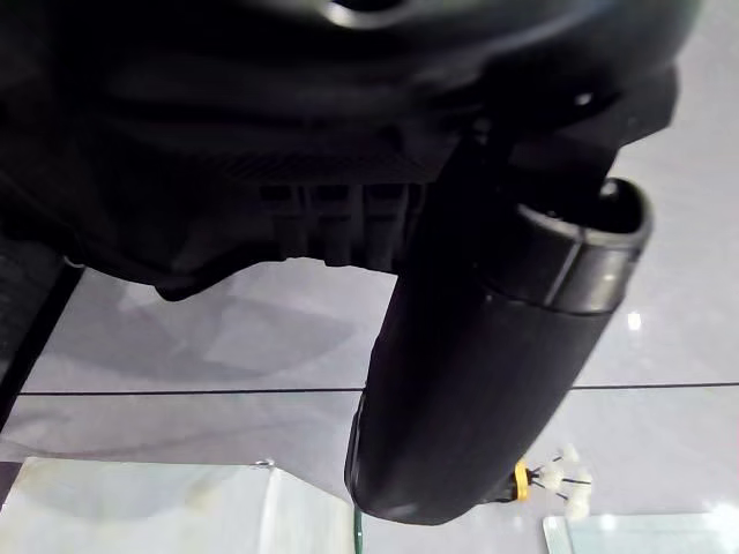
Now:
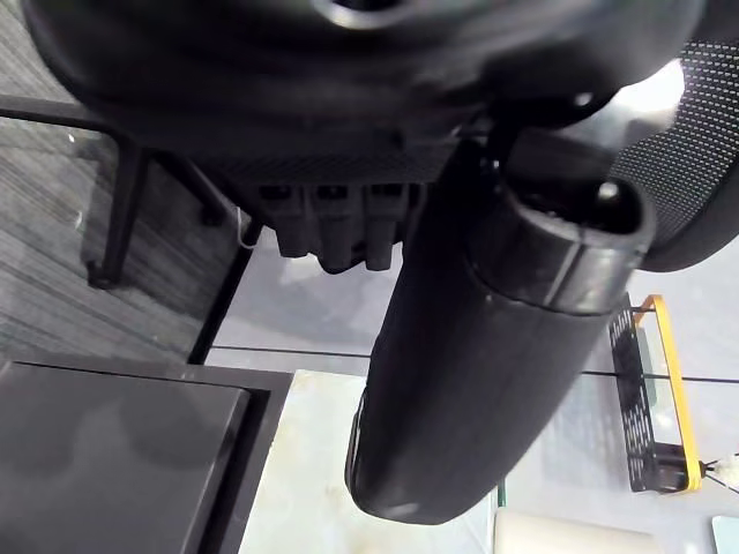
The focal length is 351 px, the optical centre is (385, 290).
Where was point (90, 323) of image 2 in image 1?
out of view
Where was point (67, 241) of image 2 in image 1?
out of view
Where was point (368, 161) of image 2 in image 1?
on the gripper
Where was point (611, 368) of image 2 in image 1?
hidden
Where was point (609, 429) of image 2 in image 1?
hidden
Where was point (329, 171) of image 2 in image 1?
on the gripper
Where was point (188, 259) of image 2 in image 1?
out of view
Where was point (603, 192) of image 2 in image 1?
on the gripper
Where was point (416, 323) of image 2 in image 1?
on the gripper
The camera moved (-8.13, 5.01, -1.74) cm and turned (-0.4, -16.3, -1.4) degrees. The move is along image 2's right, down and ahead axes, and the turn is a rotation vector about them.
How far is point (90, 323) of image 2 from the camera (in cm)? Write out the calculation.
Same point in image 1: out of view, so can't triangulate
Estimated depth ≈ 76.6 cm
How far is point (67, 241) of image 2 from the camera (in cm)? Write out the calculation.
Same point in image 1: out of view, so can't triangulate
Estimated depth ≈ 73.1 cm
